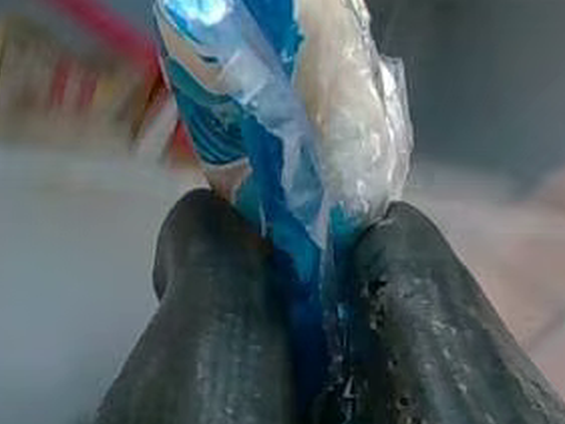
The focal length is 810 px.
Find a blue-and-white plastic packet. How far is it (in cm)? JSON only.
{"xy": [292, 107], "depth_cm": 7.6}
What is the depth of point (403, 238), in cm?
7.6
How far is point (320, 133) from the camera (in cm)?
7.7
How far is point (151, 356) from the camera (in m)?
0.07
